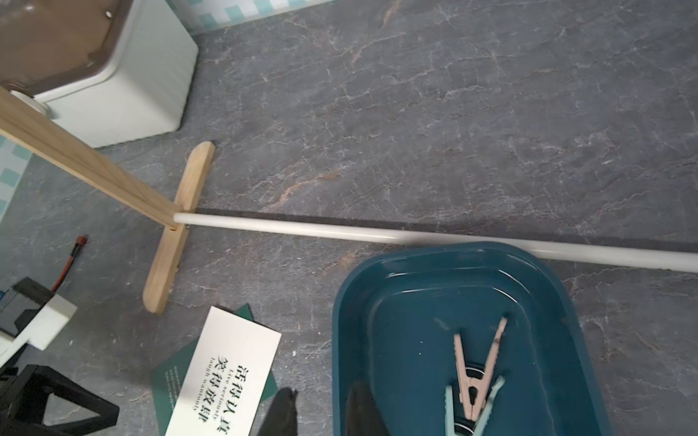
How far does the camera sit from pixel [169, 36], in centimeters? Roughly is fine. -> 49 centimeters
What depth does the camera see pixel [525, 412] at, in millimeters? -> 272 millimeters
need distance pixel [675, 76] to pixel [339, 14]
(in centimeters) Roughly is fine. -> 39 centimeters
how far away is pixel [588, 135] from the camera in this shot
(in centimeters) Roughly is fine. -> 35 centimeters
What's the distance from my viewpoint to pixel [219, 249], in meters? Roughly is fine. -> 0.41 meters
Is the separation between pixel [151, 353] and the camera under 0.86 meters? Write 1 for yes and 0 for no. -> 1
